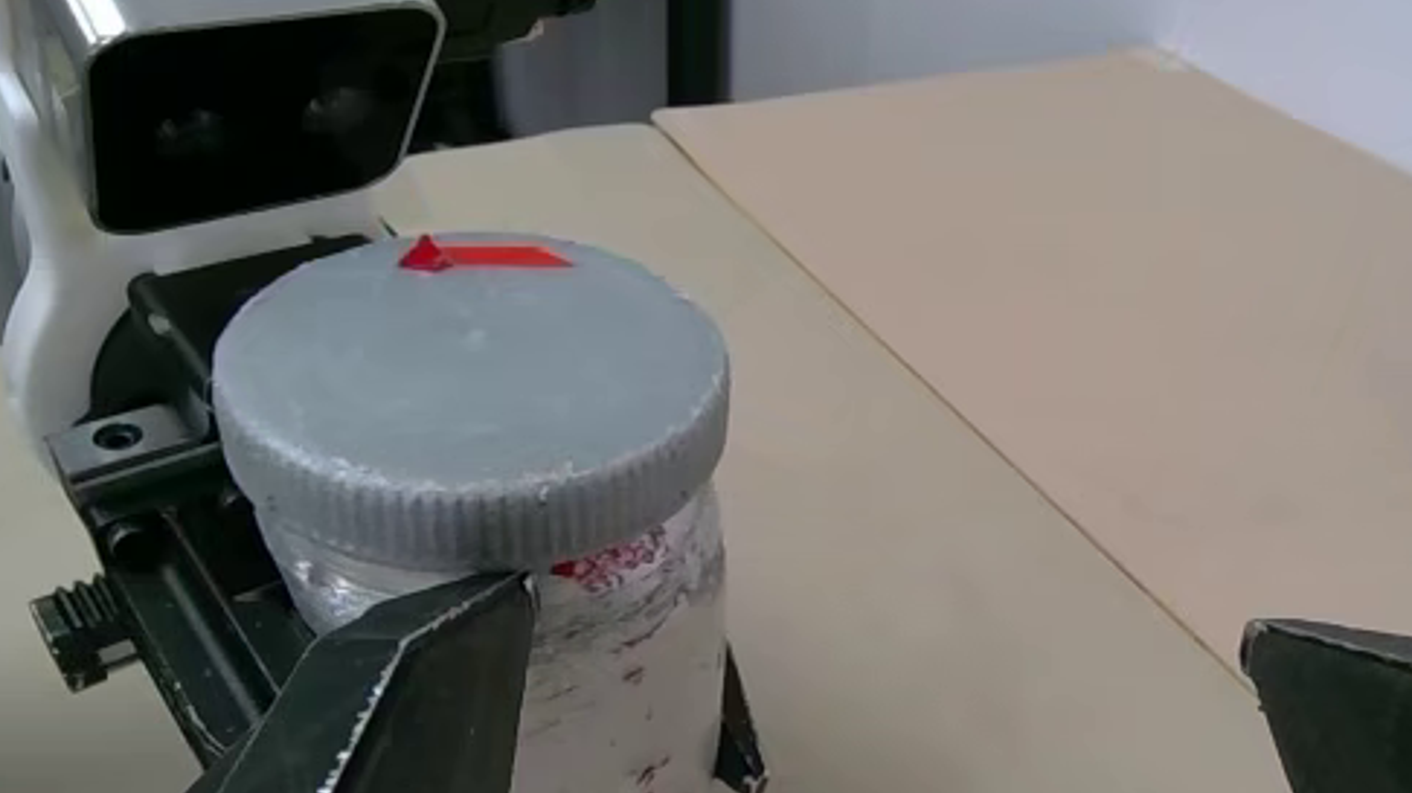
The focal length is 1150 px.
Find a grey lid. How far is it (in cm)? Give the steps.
Location: (469, 419)
Edges: (216, 400), (727, 400)
Apparent span = 727 - 216 = 511 px
True span ≈ 5.2 cm
Depth = focal length * true span / apparent span = 1150 * 5.2 / 511 = 11.7 cm
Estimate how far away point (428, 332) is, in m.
0.128
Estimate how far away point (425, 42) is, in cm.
13.4
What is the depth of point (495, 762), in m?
0.089
